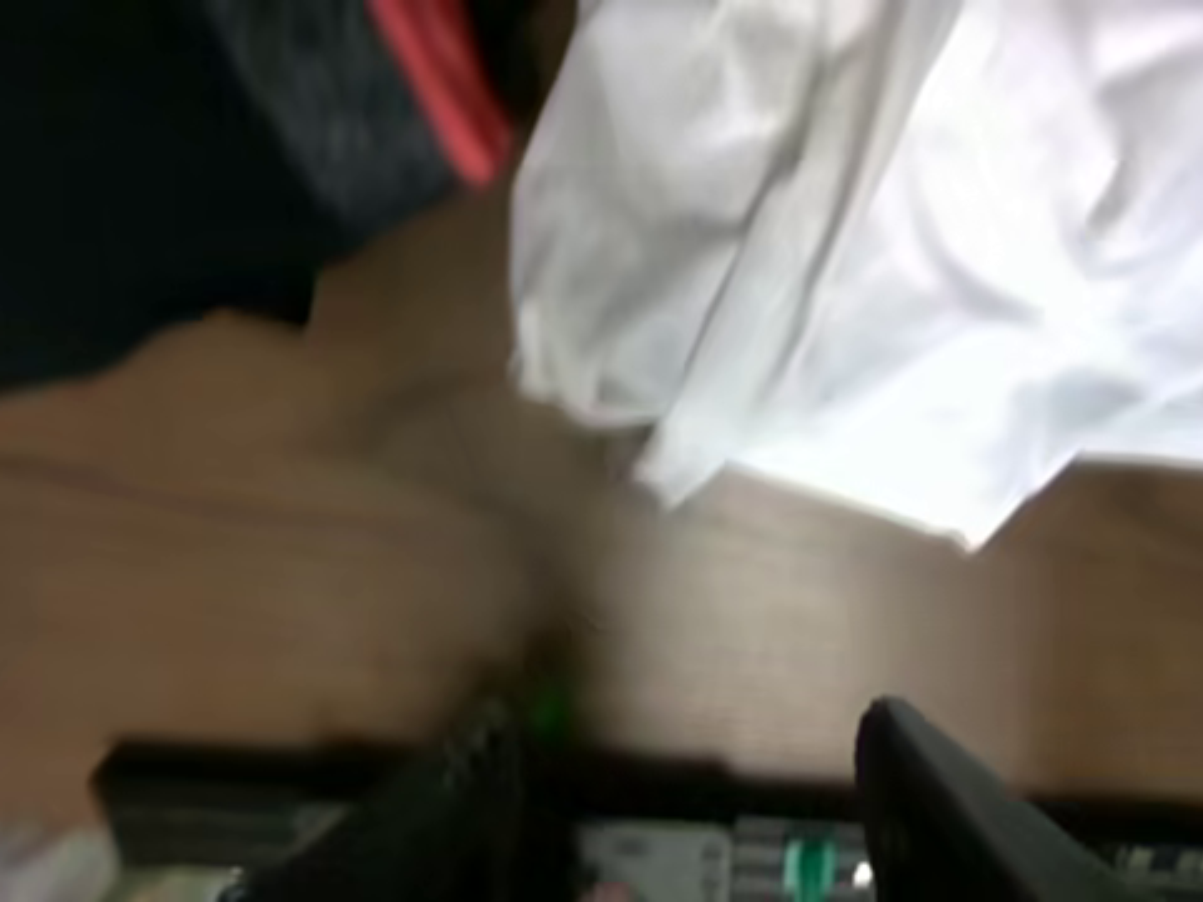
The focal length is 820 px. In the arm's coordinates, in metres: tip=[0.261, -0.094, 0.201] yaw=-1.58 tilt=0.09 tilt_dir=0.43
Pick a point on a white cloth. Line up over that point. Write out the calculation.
White cloth: pixel (943, 246)
Spot straight below the gripper: (711, 327)
Gap right in the picture: about 0.079 m
Gap up in the picture: about 0.030 m
Picture right, in the arm's axes = (cos(yaw), sin(yaw)) = (cos(-1.58), sin(-1.58)) = (-0.009, -1.000)
Picture up, in the arm's axes = (-sin(yaw), cos(yaw)) = (1.000, -0.009)
Move = gap right * picture right + gap up * picture up = 0.079 * (-0.009, -1.000) + 0.030 * (1.000, -0.009) = (0.029, -0.079) m
Target = tip + move = (0.261, -0.094) + (0.029, -0.079) = (0.290, -0.173) m
Distance to move = sqrt(0.029^2 + (-0.079)^2) = 0.084 m
Already lined up (within 0.02 m)? 0.084 >= 0.02, so no
